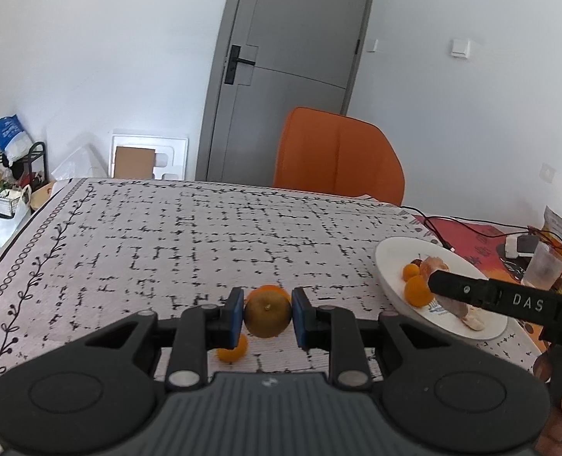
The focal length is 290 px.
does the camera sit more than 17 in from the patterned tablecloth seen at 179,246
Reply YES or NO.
NO
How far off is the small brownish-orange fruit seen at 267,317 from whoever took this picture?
4.8 in
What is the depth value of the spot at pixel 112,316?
8.1 in
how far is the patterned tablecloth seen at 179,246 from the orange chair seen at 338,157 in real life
26.2 in
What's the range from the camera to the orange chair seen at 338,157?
34.0 in
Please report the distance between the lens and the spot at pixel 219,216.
15.9 in
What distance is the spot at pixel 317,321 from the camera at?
4.0 in
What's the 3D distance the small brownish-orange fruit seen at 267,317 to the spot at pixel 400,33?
65.5 in
